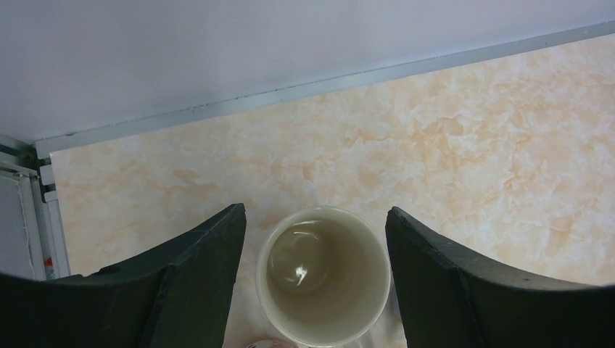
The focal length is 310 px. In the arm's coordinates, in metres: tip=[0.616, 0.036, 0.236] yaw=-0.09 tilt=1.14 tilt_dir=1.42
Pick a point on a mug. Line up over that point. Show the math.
Mug: at (323, 266)
Where the gripper would land: (288, 239)
Error right in the image ≈ 0.039 m
Error up in the image ≈ -0.029 m
Image right, in the arm's axes = (cos(yaw), sin(yaw)) = (cos(-0.09), sin(-0.09)) = (0.996, -0.090)
Image up, in the arm's axes = (-sin(yaw), cos(yaw)) = (0.090, 0.996)
Move = error right * image right + error up * image up = 0.039 * (0.996, -0.090) + (-0.029) * (0.090, 0.996) = (0.036, -0.032) m
Goal = tip + move = (0.616, 0.036) + (0.036, -0.032) = (0.652, 0.004) m
Distance to move = sqrt(0.036^2 + (-0.032)^2) = 0.048 m
Lined up before the move (within 0.02 m)? 0.048 >= 0.02, so no
